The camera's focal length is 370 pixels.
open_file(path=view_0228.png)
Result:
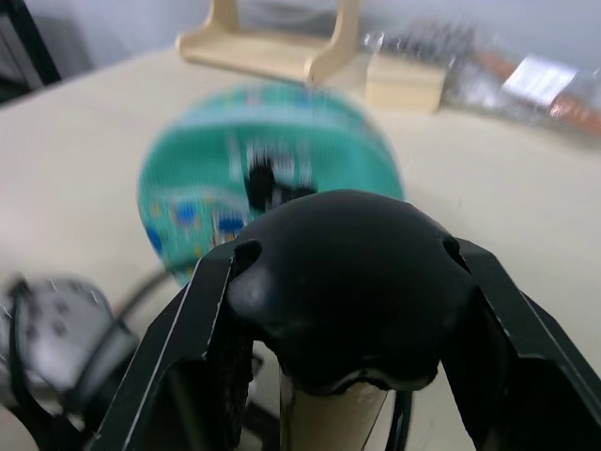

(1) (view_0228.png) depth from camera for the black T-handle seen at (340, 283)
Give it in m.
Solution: 0.060 m from the camera.
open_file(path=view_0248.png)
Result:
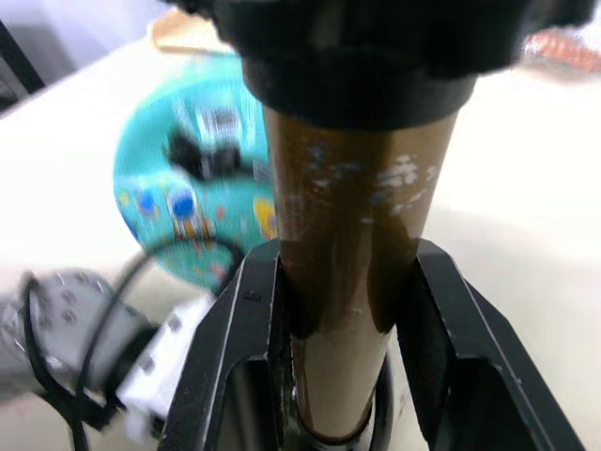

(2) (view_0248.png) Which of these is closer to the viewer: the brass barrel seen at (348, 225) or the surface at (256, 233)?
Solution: The brass barrel seen at (348, 225), by the look of it.
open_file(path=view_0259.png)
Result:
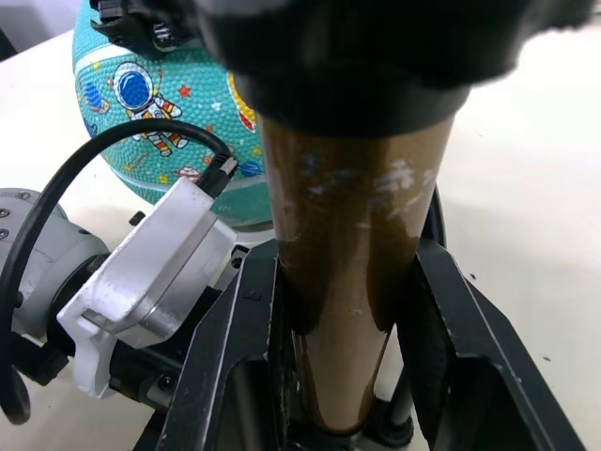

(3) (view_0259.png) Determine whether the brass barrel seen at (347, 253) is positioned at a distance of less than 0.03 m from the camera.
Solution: nope
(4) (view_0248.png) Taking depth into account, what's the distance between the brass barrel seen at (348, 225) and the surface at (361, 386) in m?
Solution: Approximately 0.056 m.
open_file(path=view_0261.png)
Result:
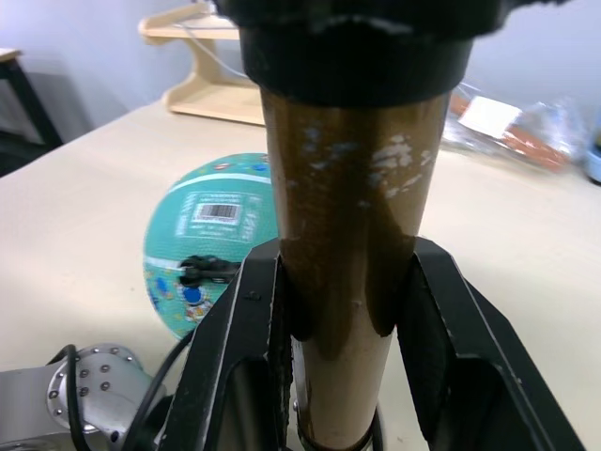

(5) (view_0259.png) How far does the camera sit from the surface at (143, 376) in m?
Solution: Maybe 0.116 m.
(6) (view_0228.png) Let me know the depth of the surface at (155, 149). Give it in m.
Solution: Roughly 0.225 m.
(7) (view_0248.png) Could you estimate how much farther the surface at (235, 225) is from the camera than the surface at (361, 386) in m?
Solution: The surface at (235, 225) is 0.101 m farther back.
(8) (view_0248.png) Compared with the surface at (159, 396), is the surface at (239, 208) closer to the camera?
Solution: nope
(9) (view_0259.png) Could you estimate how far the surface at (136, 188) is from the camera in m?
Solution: Roughly 0.191 m from the viewpoint.
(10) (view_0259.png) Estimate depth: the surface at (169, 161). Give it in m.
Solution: Roughly 0.166 m from the viewpoint.
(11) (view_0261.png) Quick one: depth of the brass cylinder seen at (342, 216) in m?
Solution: 0.057 m, roughly.
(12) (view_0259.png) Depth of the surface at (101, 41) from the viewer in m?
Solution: I'd say 0.159 m.
